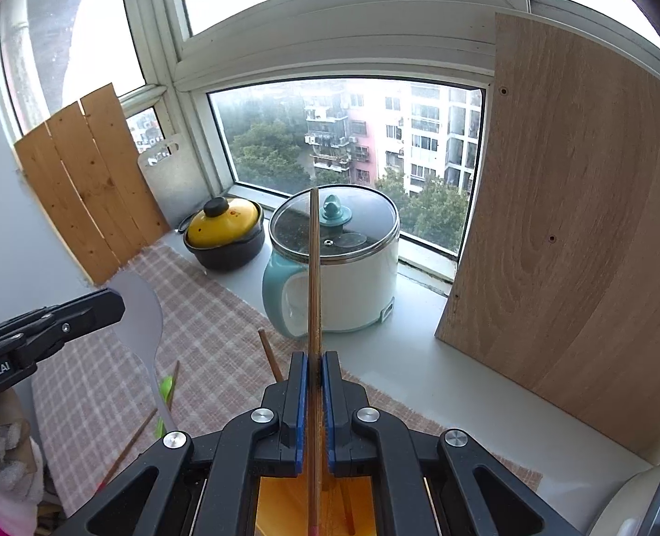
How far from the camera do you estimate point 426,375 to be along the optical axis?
1.132 feet

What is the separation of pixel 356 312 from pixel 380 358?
74 millimetres

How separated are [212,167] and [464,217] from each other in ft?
2.107

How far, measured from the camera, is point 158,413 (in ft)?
1.064

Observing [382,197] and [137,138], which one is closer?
[382,197]

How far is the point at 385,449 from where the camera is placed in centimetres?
6.2

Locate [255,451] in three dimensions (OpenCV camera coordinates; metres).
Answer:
(-0.020, 0.050, 0.063)

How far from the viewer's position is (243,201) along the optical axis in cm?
54.1

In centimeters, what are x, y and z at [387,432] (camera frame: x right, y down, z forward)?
(1.7, 4.6, 6.8)

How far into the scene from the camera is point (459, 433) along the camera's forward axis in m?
0.065

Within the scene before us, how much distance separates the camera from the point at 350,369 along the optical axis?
0.365 m

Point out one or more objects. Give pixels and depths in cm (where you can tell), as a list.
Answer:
- wooden board (574, 239)
- long wooden chopstick (314, 276): 13.7 cm

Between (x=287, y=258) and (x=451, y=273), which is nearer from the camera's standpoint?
(x=287, y=258)

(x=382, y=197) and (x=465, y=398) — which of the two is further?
(x=382, y=197)

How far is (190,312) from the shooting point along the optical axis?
46.3cm

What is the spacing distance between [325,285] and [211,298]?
261mm

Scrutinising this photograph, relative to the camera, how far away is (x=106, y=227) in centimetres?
53.4
